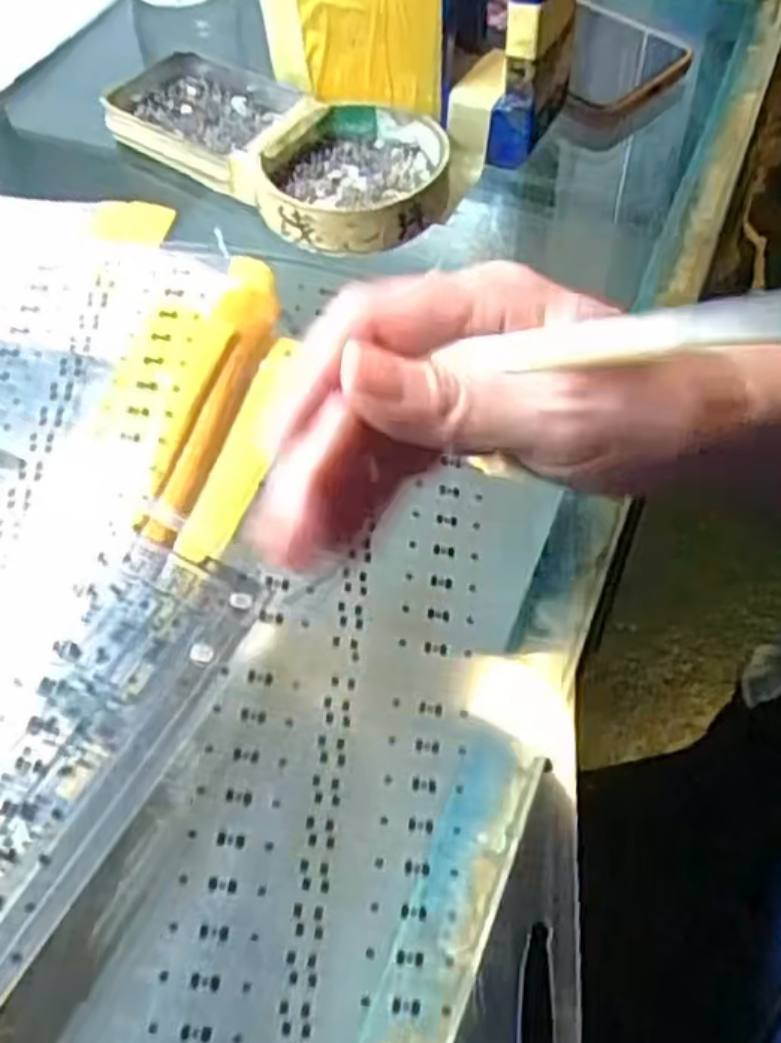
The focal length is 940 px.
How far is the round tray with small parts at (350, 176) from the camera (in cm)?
41.1
